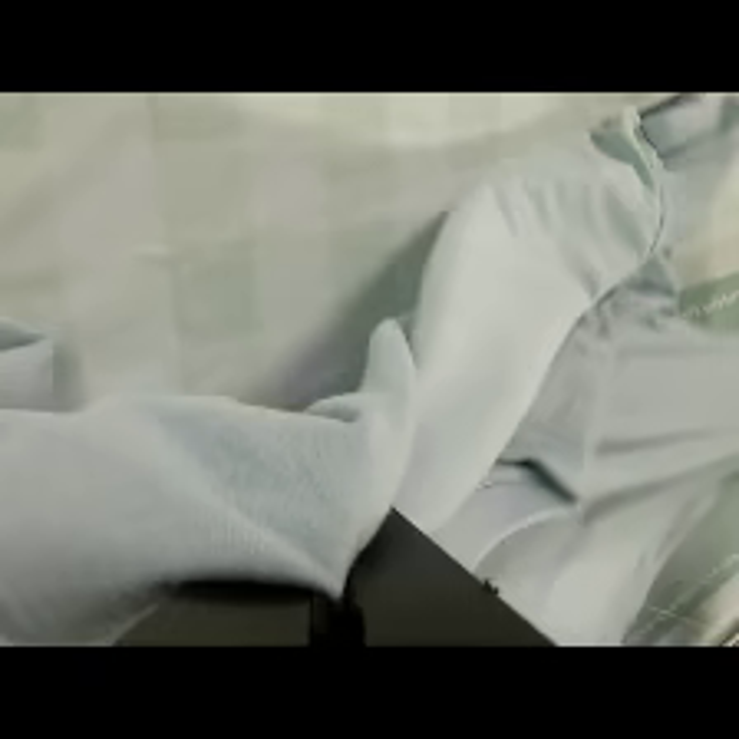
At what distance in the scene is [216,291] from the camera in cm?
30.8

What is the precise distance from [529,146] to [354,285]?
5.36 inches

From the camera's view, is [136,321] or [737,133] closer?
[136,321]

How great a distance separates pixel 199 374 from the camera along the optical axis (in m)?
0.31

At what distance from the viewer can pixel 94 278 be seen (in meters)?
0.28

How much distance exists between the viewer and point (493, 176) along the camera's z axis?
1.308ft

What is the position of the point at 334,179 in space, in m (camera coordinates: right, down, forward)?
(-0.004, -0.086, 0.336)

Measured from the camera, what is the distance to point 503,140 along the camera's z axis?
40.0 centimetres

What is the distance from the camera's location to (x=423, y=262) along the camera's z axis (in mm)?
377

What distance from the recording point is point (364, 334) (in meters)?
0.36

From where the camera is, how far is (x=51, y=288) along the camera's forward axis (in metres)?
0.27

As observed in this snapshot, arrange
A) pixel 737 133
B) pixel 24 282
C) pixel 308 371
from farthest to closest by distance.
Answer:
pixel 737 133, pixel 308 371, pixel 24 282

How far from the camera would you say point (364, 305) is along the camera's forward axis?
358 millimetres

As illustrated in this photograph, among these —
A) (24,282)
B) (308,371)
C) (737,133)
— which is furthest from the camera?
(737,133)

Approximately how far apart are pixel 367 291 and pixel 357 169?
53 mm

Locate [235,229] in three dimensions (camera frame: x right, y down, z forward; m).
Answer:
(-0.042, -0.060, 0.309)

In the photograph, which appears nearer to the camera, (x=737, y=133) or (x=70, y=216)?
(x=70, y=216)

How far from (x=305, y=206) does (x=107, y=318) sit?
0.10 metres

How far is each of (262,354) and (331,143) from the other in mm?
93

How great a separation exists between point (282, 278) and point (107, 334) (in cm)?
7.8

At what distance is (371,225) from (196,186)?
88 millimetres

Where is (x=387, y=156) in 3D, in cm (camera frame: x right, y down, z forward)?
(1.9, -10.1, 35.3)
